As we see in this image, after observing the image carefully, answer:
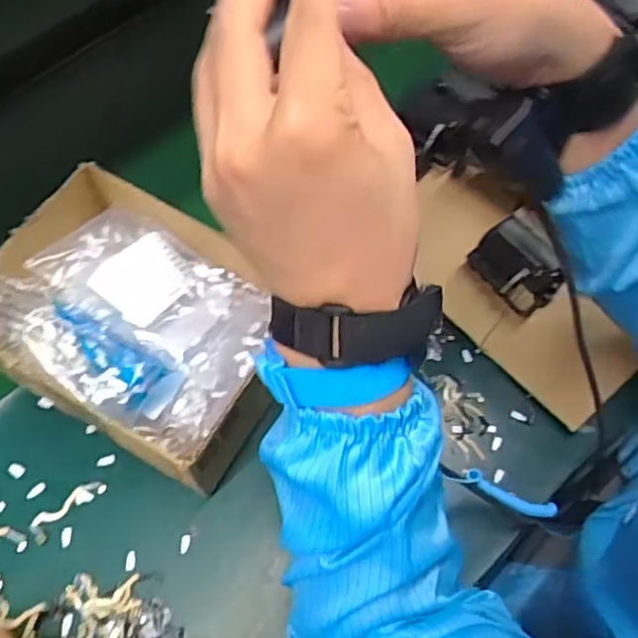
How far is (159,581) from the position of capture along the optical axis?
436 mm

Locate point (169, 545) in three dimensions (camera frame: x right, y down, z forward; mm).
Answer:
(-105, 160, 448)

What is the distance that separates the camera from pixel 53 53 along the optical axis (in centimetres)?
67.0

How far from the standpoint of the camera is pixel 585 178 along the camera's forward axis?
14.19 inches

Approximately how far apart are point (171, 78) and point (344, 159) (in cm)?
58.5

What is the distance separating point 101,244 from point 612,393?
41.4 cm

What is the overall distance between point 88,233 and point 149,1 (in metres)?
0.405

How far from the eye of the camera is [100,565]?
1.442ft

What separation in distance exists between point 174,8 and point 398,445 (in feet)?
2.133

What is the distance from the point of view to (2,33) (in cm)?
75.2

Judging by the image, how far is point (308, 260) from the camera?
243 mm

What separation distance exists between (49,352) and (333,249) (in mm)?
226

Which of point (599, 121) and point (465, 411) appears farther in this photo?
point (465, 411)

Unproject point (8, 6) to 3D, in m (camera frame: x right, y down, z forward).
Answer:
(-0.360, -0.362, 0.735)

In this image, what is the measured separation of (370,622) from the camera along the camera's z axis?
0.310m

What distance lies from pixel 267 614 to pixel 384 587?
158 millimetres

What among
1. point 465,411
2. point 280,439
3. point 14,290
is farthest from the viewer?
point 465,411

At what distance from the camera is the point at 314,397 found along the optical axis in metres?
0.277

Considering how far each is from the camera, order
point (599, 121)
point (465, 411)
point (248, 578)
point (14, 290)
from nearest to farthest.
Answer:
1. point (599, 121)
2. point (14, 290)
3. point (248, 578)
4. point (465, 411)

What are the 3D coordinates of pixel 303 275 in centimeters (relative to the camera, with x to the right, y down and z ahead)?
(-0.6, -1.7, 25.1)

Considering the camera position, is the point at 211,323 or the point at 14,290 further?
the point at 211,323

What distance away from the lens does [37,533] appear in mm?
448
